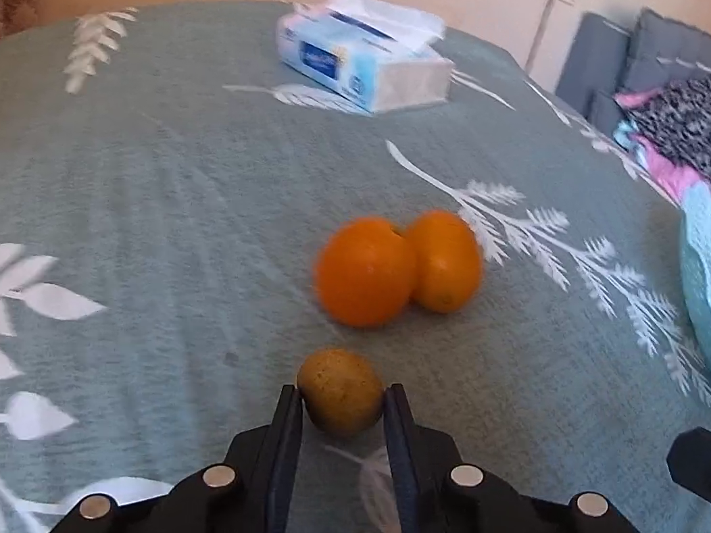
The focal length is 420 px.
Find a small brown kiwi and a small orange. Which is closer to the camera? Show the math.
Small brown kiwi: at (340, 386), depth ≈ 11.6 cm
Small orange: at (363, 273), depth ≈ 14.3 cm
Depths: 11.6 < 14.3
Closer to the camera: small brown kiwi
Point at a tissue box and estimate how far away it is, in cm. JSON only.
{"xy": [345, 54], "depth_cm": 26.6}
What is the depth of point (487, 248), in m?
0.209
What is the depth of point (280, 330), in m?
0.155
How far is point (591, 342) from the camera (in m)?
0.180
